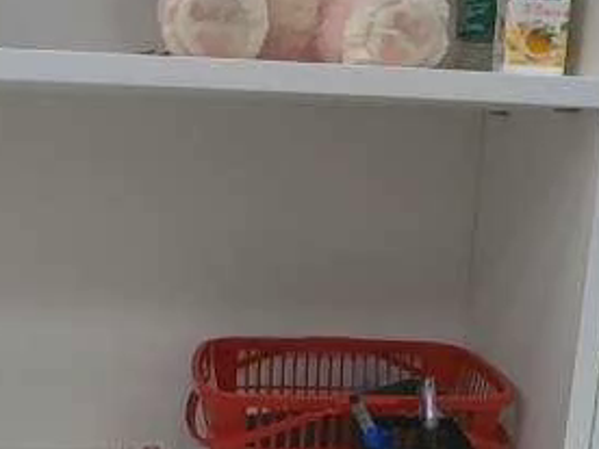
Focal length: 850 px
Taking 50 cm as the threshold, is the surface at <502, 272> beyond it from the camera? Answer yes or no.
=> yes
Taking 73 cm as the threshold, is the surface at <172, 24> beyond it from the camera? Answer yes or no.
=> no
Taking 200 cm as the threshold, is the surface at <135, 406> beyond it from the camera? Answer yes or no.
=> no
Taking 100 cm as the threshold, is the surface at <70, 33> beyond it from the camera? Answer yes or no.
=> no
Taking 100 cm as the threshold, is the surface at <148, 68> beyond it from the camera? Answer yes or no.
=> no
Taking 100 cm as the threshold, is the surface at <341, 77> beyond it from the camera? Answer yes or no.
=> no
